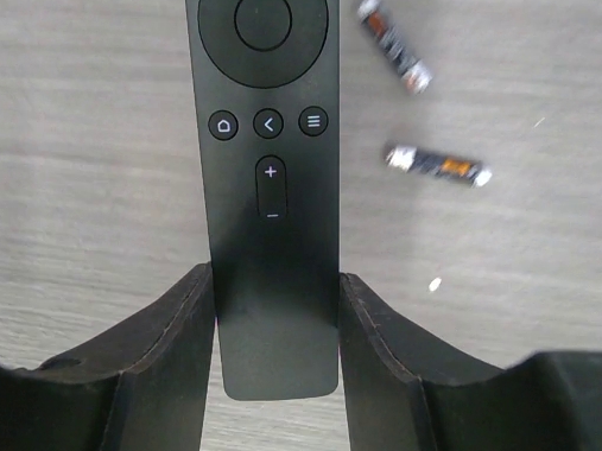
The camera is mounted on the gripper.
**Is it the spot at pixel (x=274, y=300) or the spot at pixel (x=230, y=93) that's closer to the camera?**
It's the spot at pixel (x=230, y=93).

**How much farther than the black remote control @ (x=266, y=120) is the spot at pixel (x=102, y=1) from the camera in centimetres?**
The spot at pixel (x=102, y=1) is farther by 8.1 centimeters.

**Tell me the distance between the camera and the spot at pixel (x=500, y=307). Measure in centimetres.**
The depth is 21.8 centimeters.

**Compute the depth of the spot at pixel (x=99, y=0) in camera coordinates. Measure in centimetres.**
Roughly 20.2 centimeters.

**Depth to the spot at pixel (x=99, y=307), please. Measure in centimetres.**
Approximately 23.2 centimeters.

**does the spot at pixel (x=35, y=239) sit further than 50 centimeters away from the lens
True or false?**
False

